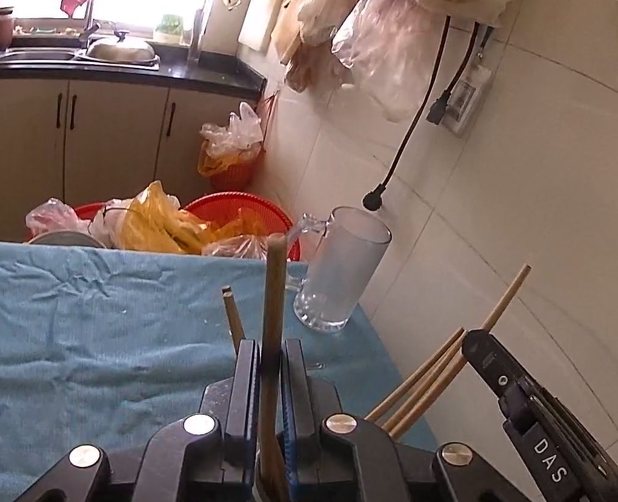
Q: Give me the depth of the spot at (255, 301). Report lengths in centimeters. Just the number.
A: 49.2
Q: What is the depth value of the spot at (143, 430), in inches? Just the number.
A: 11.3
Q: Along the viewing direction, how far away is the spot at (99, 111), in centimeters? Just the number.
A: 109.8
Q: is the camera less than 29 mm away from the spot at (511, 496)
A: Nope.
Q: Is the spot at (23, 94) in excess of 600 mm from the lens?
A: Yep.
